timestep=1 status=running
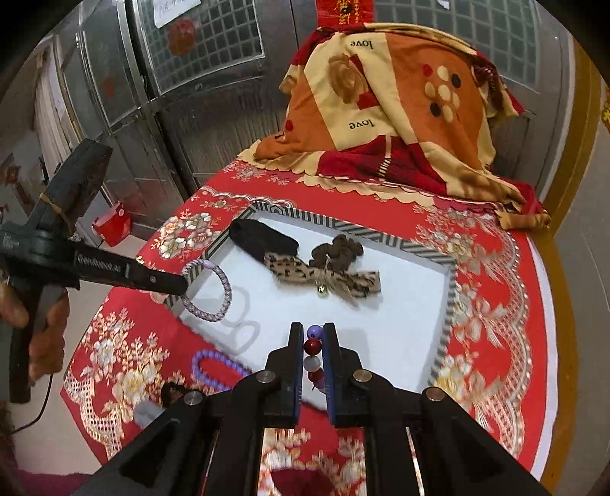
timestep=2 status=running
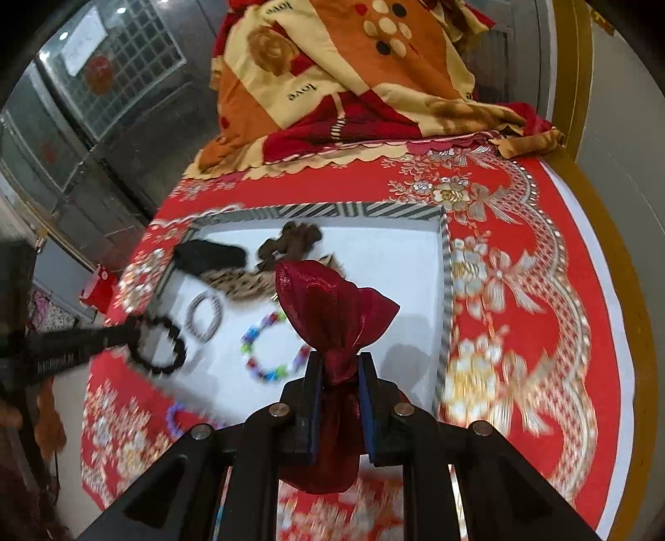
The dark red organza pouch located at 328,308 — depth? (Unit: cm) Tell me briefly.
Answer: Depth: 13.2 cm.
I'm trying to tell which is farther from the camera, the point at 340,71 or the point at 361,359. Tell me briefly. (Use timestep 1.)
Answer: The point at 340,71 is farther.
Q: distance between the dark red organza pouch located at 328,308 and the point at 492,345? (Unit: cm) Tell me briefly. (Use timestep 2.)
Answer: Estimated: 14.9 cm.
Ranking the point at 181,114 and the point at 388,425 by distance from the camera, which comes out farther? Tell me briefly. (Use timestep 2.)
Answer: The point at 181,114, by depth.
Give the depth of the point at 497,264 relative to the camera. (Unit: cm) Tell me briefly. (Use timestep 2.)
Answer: Somewhere near 21.5 cm.
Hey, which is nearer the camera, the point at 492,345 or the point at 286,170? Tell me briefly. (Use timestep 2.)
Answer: I'd say the point at 492,345.
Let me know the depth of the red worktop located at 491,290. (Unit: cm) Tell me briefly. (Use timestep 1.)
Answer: Approximately 26.7 cm.
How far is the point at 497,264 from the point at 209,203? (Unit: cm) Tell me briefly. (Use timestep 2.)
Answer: ~45.4 cm
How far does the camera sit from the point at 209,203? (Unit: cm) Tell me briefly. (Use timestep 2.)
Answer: Roughly 40.6 cm from the viewpoint.
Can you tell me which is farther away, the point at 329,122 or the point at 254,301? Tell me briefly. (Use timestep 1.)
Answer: It would be the point at 329,122.
